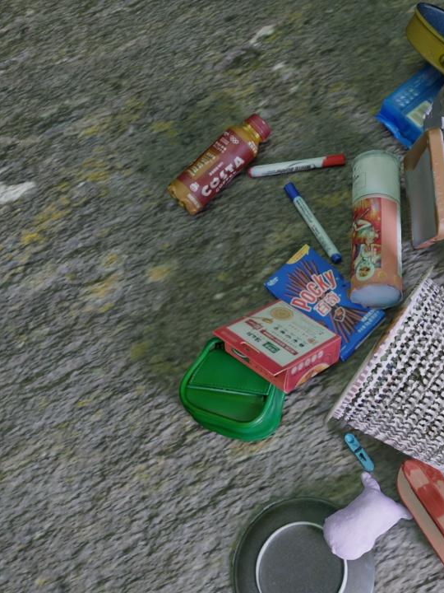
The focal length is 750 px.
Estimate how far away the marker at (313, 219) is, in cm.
108.7
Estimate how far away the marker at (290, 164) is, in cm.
112.4
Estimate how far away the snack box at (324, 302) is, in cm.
103.6
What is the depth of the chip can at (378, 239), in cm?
102.4
